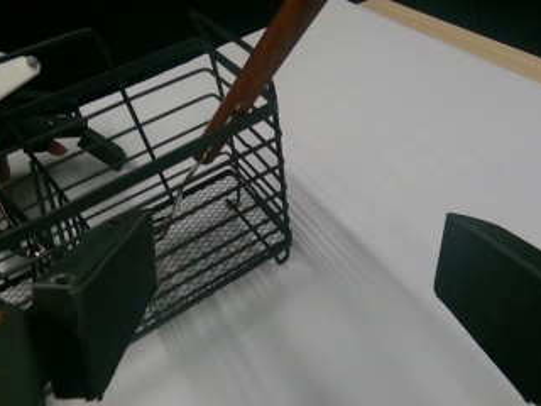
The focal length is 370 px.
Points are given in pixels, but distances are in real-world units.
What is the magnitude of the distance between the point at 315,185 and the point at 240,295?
0.105m

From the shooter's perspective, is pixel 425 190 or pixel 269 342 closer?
pixel 269 342

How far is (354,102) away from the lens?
0.351m

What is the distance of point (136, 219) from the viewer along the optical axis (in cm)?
8.5

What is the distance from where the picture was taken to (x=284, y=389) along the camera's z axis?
0.198m

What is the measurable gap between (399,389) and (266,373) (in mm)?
71

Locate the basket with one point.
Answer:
(112, 193)

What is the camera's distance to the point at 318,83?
14.79 inches

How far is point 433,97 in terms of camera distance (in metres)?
0.344

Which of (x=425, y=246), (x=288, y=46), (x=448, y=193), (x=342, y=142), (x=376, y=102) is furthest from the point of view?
(x=376, y=102)

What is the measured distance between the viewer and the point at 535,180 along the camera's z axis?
0.890 feet

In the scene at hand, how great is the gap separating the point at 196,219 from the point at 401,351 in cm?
16.0

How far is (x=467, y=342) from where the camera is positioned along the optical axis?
20.4cm

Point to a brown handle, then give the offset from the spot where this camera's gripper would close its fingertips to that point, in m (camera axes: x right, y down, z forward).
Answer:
[257,63], offset (-0.010, -0.053, 0.010)

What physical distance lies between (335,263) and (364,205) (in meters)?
0.053

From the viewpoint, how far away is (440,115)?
326 mm

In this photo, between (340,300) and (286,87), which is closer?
(340,300)

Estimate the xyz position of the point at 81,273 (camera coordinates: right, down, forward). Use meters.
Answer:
(-0.033, 0.012, 0.063)

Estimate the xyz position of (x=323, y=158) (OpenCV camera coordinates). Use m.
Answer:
(0.044, -0.037, 0.307)
